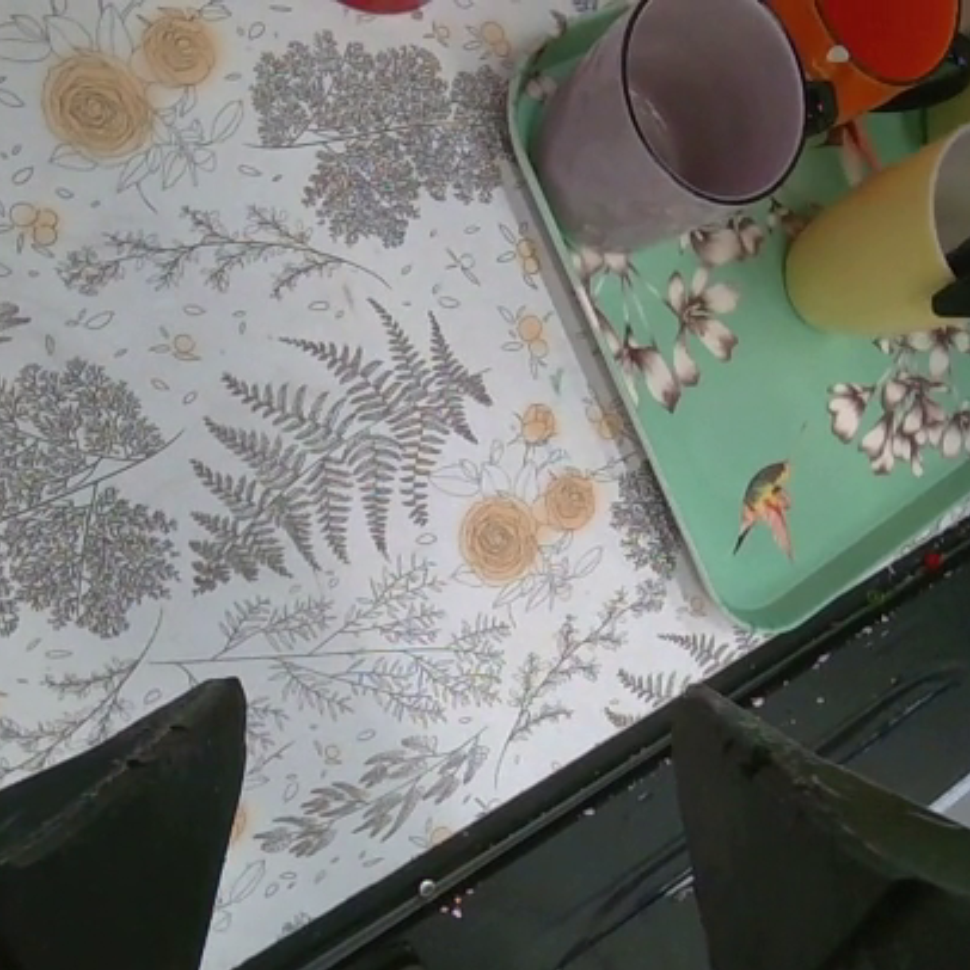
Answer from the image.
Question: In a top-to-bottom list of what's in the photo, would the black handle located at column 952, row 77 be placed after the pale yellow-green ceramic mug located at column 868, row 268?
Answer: No.

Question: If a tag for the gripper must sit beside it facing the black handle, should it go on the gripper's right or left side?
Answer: Right.

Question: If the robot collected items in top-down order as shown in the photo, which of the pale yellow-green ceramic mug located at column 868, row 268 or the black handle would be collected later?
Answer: The pale yellow-green ceramic mug.

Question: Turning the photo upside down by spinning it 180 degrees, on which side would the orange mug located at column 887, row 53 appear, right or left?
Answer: Left.

